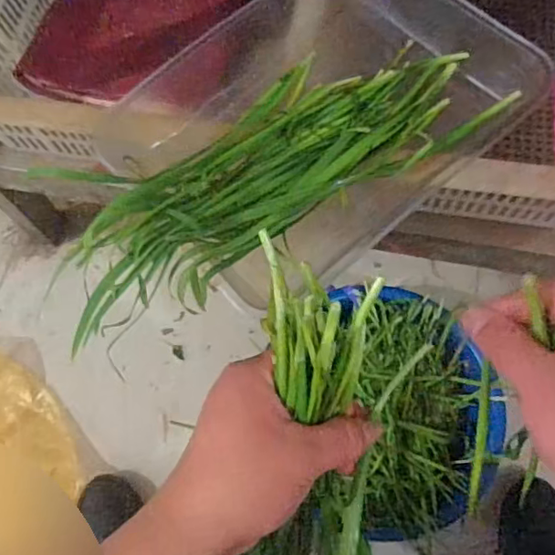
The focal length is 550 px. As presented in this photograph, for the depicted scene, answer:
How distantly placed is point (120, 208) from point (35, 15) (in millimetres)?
459

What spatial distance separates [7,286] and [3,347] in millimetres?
109

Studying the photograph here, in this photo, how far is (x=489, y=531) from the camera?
29.61 inches

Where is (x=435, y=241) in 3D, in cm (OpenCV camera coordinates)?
(19.7, -4.5, 69.1)

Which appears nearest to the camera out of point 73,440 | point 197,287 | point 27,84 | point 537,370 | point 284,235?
point 537,370

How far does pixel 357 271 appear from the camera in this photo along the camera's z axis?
92.9cm

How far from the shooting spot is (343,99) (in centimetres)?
52.2

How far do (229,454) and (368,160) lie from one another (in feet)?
1.032

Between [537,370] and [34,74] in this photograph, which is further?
[34,74]

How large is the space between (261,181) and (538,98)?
0.811 feet

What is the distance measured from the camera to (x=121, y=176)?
1.591ft

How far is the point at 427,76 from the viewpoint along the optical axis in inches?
20.85

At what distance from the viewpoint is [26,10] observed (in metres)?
0.729

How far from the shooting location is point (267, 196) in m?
0.480

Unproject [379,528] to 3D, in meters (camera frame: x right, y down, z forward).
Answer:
(0.131, 0.322, 0.713)

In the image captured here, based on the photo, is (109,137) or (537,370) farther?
(109,137)

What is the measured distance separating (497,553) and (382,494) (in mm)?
186

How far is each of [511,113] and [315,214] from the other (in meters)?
0.192

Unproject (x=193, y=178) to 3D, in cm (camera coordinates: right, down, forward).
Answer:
(-7.3, -8.7, 48.5)

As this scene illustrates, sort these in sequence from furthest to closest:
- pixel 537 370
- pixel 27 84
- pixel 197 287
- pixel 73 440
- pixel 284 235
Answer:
1. pixel 73 440
2. pixel 27 84
3. pixel 284 235
4. pixel 197 287
5. pixel 537 370

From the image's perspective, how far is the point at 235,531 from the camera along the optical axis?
0.869 feet

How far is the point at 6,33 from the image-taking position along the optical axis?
0.700 meters

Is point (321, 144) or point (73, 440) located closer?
point (321, 144)
